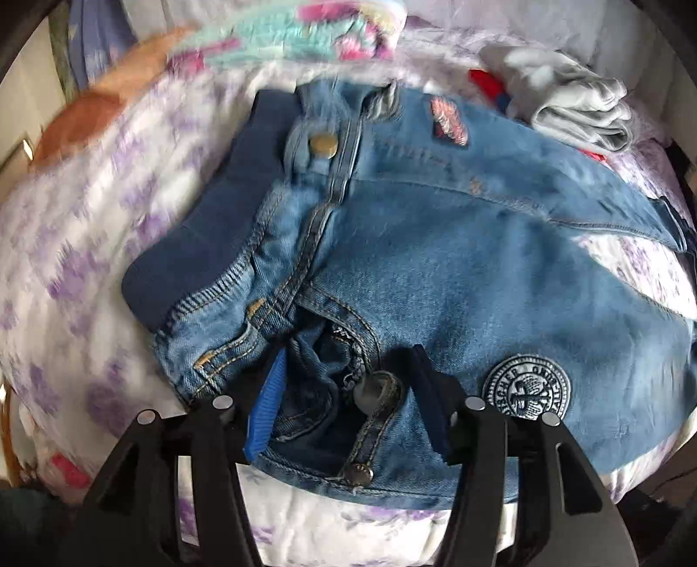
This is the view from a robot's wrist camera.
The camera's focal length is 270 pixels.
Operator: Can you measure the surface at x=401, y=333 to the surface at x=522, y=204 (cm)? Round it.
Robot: 14 centimetres
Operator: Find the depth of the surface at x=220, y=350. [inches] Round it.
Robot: 4 inches
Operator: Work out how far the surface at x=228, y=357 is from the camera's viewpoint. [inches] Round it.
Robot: 4 inches
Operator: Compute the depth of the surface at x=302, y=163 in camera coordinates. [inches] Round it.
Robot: 6 inches
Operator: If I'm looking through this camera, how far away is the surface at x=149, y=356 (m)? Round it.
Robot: 0.11 metres
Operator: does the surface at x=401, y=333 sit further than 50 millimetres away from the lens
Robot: yes
